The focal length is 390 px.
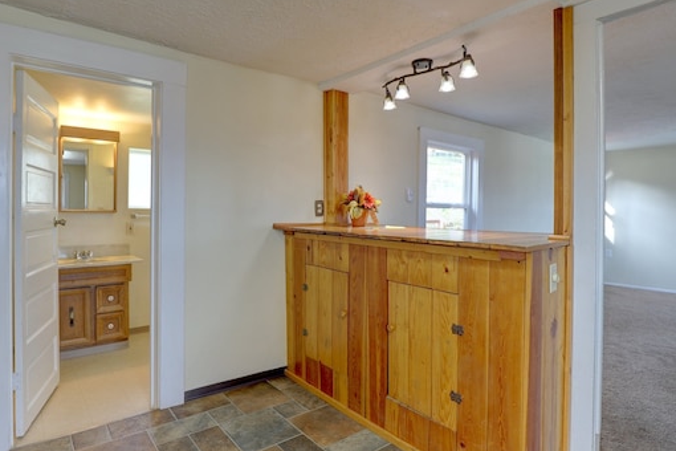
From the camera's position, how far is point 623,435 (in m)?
2.24

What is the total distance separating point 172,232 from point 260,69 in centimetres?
126

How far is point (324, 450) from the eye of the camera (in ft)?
6.64

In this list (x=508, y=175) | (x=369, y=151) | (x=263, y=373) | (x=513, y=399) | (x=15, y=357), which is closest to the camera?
(x=513, y=399)

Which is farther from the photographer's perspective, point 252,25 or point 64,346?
point 64,346

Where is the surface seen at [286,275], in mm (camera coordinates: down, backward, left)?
(365, -2877, 384)

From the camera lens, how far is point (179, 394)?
2.40m

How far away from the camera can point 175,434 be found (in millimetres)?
2104

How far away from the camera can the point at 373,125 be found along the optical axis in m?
3.39

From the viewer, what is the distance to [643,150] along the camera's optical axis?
6.42 metres

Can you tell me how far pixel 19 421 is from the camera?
1.96 metres

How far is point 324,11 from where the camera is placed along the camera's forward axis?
6.11ft

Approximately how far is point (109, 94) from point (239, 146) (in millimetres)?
1190

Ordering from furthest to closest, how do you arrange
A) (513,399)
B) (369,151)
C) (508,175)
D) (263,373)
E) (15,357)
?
(508,175)
(369,151)
(263,373)
(15,357)
(513,399)

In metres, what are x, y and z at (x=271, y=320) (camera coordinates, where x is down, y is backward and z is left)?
(0.68, -2.82, 0.49)

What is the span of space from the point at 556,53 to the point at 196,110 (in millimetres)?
1969

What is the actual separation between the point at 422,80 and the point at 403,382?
6.84 ft

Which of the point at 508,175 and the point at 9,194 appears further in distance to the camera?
the point at 508,175

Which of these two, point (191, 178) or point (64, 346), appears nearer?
point (191, 178)

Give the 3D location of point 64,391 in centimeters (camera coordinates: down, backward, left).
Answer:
(111, -253, 183)

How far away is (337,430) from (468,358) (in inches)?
36.0

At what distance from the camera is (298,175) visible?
2912 millimetres

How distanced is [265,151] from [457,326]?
1708 millimetres
